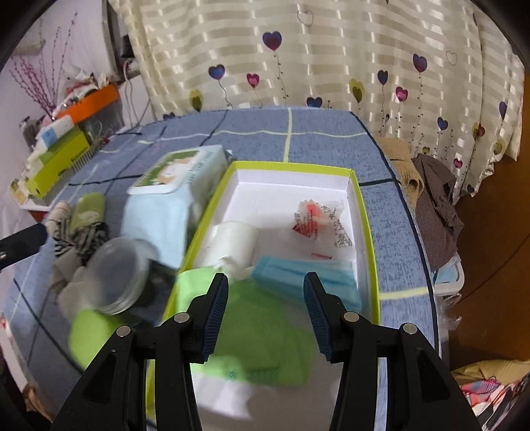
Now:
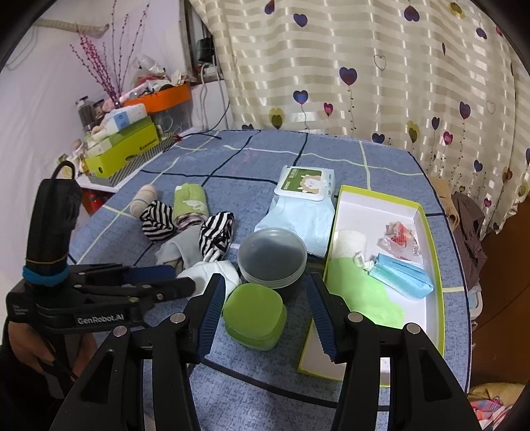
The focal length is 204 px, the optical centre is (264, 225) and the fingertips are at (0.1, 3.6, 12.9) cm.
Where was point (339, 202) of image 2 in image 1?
[227, 185]
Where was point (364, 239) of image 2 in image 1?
[250, 234]
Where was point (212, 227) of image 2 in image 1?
[81, 242]
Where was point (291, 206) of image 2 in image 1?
[141, 205]
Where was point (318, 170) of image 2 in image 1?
[196, 150]
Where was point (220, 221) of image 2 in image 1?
[88, 235]
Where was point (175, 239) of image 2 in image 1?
[57, 261]
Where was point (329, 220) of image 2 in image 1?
[183, 217]
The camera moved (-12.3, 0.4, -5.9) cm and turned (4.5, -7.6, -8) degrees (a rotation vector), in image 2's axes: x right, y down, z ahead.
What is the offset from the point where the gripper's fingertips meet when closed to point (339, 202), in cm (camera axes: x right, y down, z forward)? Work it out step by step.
Match in image 1: (227, 185)
Lens distortion: small
Corrected for the turn = (227, 185) rotated by (-4.5, 7.6, 8) degrees = (259, 199)
Parallax in x = 259 - 339 = -80 px
Pixels from centre = 259 - 264 = -5 px
Depth = (focal length * move right - pixels from centre * move ahead) / parallax = (204 * (-12.3) - (-5) * (-5.9)) / (-80) = (-2509.2 - 29.5) / (-80) = -2538.7 / (-80) = 31.7 cm
Right of the camera ~ 12.4 cm
Down from the camera ~ -3.7 cm
Offset = (right, down, depth) - fingertips = (12.4, -3.7, 31.7) - (0.1, 3.6, 12.9) = (12.3, -7.3, 18.8) cm
Between the fingers? no
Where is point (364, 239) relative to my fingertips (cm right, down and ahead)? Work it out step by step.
Match in image 1: (250, 234)
Lens distortion: too large to triangulate
Estimated depth ~ 24.7 cm
Right of the camera ~ 13.3 cm
Down from the camera ~ 1.9 cm
Offset = (right, down, depth) - fingertips = (13.3, 1.9, 24.7) - (0.1, 3.6, 12.9) = (13.2, -1.7, 11.8) cm
Between the fingers? no
